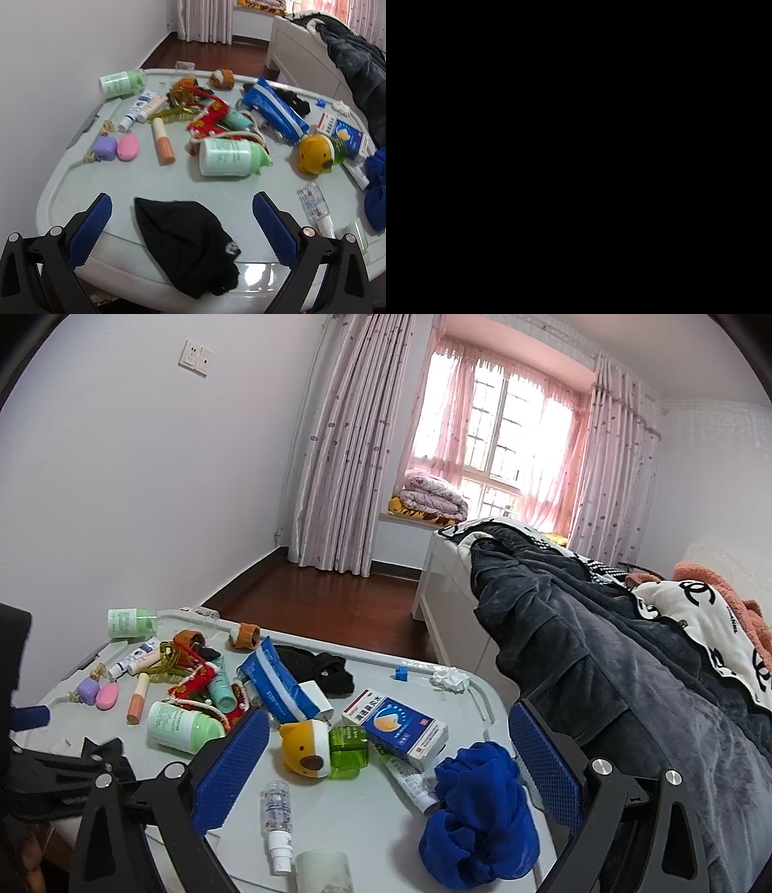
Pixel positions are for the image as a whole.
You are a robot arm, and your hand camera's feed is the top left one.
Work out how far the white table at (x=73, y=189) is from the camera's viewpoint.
about 20.6 cm
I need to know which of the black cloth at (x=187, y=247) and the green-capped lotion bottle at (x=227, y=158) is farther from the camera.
the green-capped lotion bottle
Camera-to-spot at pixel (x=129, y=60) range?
about 86.1 cm
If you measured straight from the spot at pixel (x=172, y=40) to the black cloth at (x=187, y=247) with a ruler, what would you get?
about 195.7 cm
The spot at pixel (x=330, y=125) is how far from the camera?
about 25.1 cm
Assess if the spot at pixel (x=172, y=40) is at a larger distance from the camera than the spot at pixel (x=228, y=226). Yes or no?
yes
